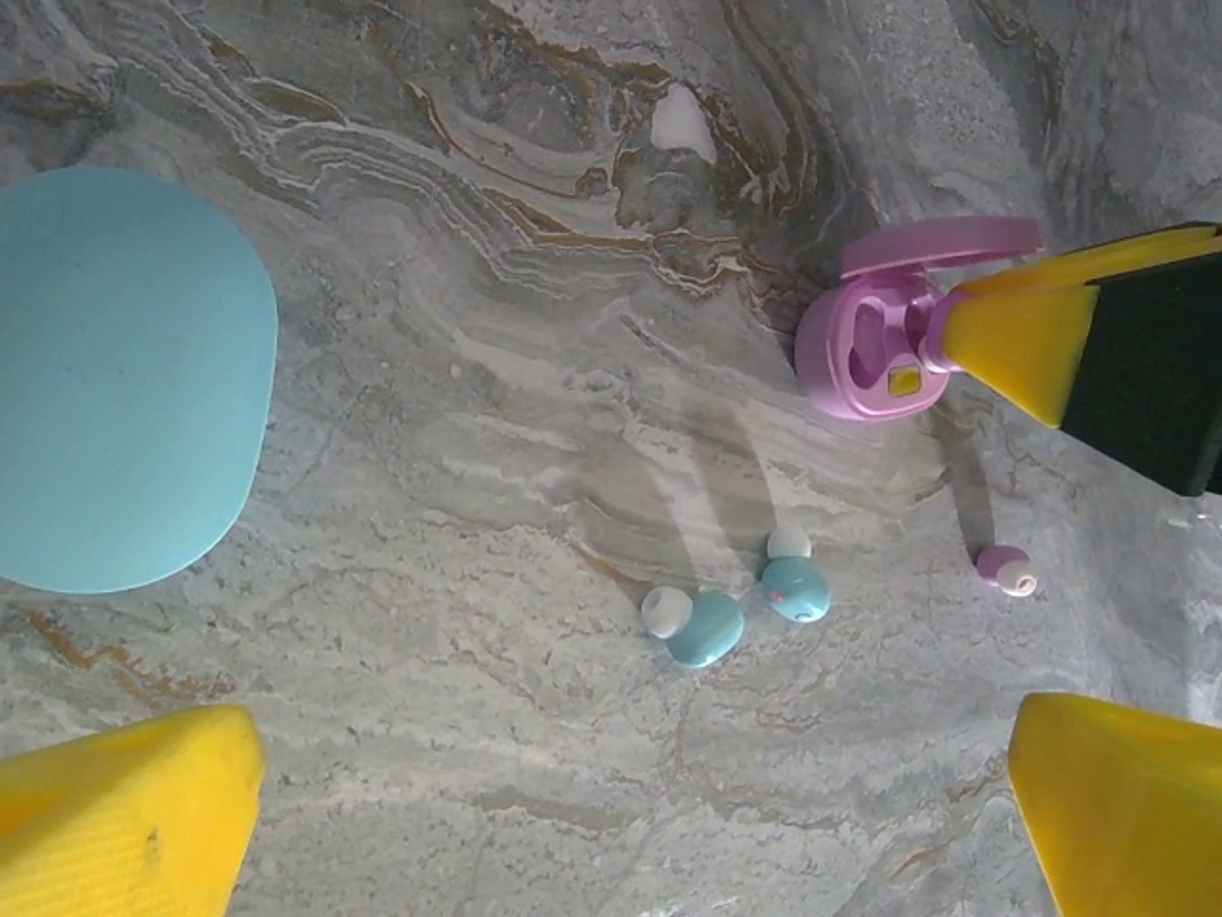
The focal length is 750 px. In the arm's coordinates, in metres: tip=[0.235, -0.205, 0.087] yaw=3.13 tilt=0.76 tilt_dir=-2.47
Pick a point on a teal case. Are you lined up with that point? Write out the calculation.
Teal case: at (125, 373)
Going straight down, the gripper lands at: (414, 631)
Offset right in the image ~ -0.052 m
Offset up in the image ~ 0.047 m
Image right, in the arm's axes = (cos(yaw), sin(yaw)) = (cos(3.13), sin(3.13)) = (-1.000, 0.012)
Image up, in the arm's axes = (-sin(yaw), cos(yaw)) = (-0.012, -1.000)
Move = offset right * image right + offset up * image up = -0.052 * (-1.000, 0.012) + 0.047 * (-0.012, -1.000) = (0.051, -0.048) m
Goal = tip + move = (0.235, -0.205) + (0.051, -0.048) = (0.286, -0.253) m
Length of the move = sqrt(0.051**2 + (-0.048)**2) = 0.070 m
Lined up (within 0.02 m)? 0.070 >= 0.02, so no
